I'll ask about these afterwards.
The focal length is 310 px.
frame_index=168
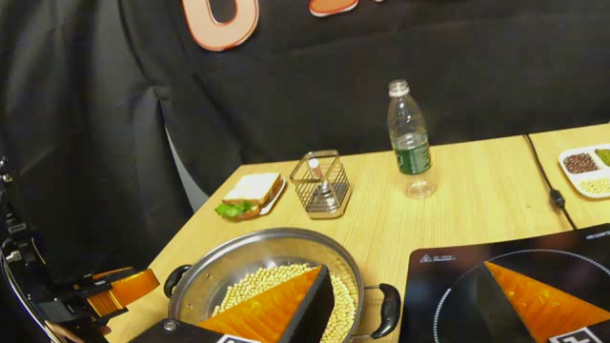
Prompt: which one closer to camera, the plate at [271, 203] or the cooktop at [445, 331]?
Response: The cooktop

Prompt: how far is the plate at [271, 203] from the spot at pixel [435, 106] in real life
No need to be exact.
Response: Approx. 454 millimeters

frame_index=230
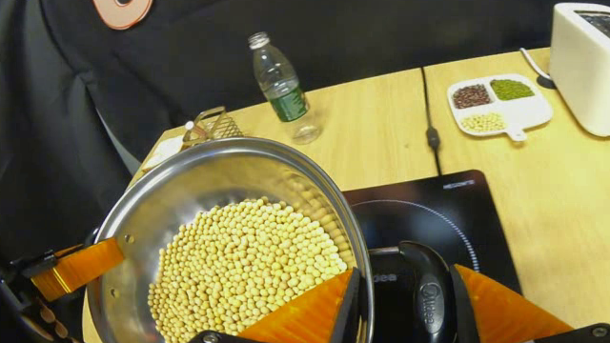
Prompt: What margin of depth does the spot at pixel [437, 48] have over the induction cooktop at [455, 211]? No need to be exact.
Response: Approx. 317 millimeters

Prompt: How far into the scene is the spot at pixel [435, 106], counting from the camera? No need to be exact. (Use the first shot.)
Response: Approx. 661 millimeters

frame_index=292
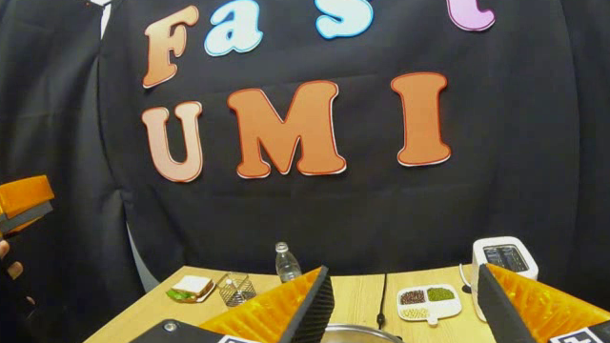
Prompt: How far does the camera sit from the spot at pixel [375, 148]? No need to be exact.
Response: Approx. 873 millimeters

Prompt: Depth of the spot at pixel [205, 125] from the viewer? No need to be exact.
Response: Approx. 987 millimeters

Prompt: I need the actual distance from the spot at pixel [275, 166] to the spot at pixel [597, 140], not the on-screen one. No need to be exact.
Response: Approx. 1016 millimeters

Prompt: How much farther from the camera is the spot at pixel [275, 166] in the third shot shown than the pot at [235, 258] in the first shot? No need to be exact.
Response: 545 millimeters

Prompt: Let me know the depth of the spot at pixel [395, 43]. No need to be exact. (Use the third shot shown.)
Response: Approx. 799 millimeters

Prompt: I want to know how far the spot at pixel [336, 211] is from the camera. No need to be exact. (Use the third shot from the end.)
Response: Approx. 552 millimeters

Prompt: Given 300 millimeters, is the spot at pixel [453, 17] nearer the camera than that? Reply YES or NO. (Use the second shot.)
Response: NO

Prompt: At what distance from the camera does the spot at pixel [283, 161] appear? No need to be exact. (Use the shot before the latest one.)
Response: Approx. 207 millimeters

